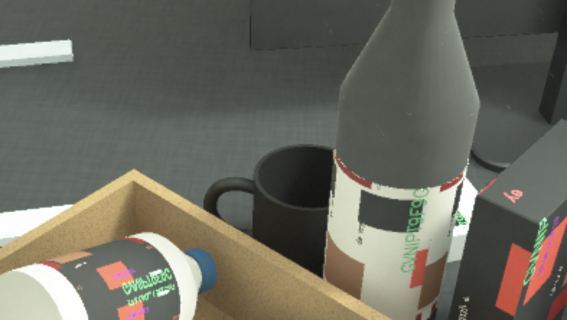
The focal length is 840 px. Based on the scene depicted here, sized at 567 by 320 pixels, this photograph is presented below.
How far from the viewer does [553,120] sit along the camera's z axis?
76.7 cm

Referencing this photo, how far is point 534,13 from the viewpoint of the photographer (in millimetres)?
729

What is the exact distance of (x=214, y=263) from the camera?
0.54 meters

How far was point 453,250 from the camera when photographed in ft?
2.04

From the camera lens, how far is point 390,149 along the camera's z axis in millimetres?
440

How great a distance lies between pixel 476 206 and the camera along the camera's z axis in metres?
0.44

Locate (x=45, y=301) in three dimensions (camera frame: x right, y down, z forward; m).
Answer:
(-0.121, 0.072, 0.418)

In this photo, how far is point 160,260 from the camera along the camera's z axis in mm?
481

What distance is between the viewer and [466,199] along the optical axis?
2.125 ft

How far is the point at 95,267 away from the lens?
0.45 m
